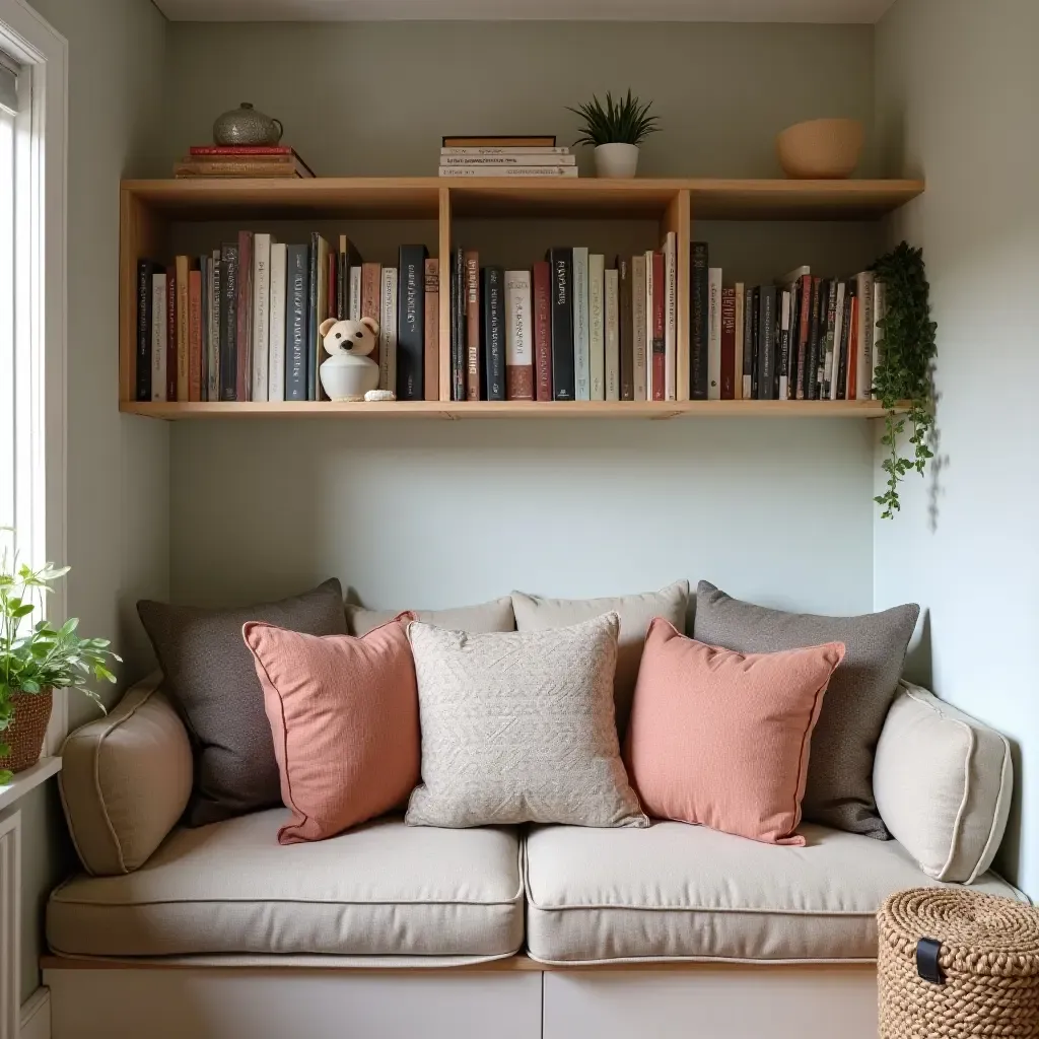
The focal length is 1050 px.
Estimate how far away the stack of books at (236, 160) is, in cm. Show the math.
Opposite edges: (175, 167), (309, 167)
Actual size ≈ 32.2 cm
Size in pixels = 309 − 175 = 134 px
Distance from the camera = focal length × actual size ÷ size in pixels = 1050 × 32.2 ÷ 134 = 252.3 cm
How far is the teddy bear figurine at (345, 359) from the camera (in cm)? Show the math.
Opposite edges: (349, 319), (349, 401)
Actual size ≈ 19.3 cm
Size in pixels = 401 − 319 = 82 px
Distance from the camera = focal length × actual size ÷ size in pixels = 1050 × 19.3 ÷ 82 = 247.1 cm
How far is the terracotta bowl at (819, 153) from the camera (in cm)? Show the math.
Opposite edges: (777, 148), (862, 148)
Actual size ≈ 20.8 cm
Size in pixels = 862 − 777 = 85 px
Distance from the camera = focal length × actual size ÷ size in pixels = 1050 × 20.8 ÷ 85 = 256.9 cm
